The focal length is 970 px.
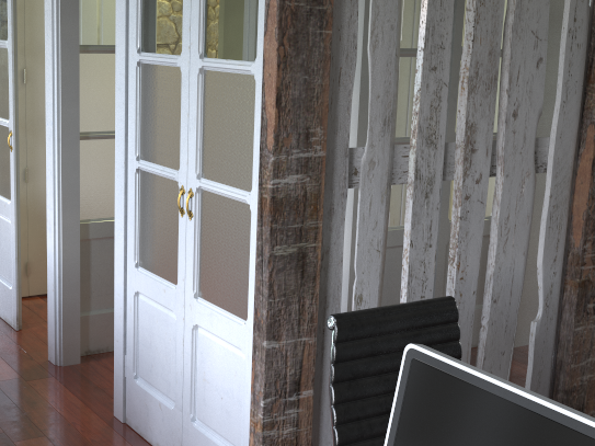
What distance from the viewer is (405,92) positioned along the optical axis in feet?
19.8

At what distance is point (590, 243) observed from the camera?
344 cm

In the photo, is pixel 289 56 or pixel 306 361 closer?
pixel 289 56

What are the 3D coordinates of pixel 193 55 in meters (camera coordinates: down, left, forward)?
(-0.60, 0.37, 3.47)

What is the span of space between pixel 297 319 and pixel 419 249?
50cm

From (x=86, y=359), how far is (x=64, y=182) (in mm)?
963

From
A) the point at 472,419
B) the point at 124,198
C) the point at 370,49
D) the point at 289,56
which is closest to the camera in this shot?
the point at 472,419

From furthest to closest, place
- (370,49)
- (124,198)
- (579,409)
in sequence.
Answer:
(124,198)
(579,409)
(370,49)

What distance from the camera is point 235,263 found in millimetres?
3377

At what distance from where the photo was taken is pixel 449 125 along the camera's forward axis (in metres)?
5.10

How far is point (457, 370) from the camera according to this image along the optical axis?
1584mm

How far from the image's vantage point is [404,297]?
3.06 meters

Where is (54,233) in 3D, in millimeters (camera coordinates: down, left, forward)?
(54, 1207, 4731)

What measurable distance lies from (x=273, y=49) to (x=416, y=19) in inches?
140

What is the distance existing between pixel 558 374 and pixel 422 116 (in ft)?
3.86

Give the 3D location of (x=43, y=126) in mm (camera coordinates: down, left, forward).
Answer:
(-596, 1563, 5860)

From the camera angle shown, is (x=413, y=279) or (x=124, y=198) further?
(x=124, y=198)

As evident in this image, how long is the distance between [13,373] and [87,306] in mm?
522

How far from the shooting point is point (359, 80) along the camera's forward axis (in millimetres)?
4591

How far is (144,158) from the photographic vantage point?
389 cm

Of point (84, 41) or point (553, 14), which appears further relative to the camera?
point (553, 14)

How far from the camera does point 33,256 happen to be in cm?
598

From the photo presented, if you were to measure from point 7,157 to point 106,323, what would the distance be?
3.66ft
